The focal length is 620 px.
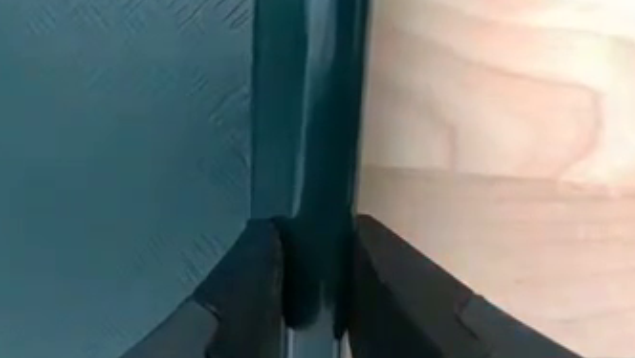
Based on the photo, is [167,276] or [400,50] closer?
[400,50]

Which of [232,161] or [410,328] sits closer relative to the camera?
[410,328]

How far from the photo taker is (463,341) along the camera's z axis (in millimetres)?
67

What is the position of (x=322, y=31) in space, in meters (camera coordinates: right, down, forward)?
(0.001, -0.025, 0.106)

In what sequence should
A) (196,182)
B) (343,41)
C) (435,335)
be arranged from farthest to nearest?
(196,182) > (343,41) > (435,335)

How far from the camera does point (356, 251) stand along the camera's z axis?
0.094m

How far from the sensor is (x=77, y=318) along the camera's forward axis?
13.8 centimetres

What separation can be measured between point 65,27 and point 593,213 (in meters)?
0.105

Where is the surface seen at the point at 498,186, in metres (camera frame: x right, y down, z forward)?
(0.031, 0.001, 0.112)

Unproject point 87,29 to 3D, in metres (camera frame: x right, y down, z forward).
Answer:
(-0.047, -0.031, 0.122)

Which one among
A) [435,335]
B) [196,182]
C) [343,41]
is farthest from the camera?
[196,182]

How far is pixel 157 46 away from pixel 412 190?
57 mm

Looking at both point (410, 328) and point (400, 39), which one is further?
point (400, 39)

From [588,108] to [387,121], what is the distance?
32 millimetres

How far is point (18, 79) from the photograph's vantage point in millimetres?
126

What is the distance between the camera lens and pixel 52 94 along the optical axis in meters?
0.126

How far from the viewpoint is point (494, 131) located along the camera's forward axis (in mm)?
110

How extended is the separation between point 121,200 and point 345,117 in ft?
0.177

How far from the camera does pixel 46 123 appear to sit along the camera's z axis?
0.128 m

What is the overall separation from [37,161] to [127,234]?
2.6cm

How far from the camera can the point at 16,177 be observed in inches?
5.18

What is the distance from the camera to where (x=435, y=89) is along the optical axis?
0.358 ft

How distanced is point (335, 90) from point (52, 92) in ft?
0.204
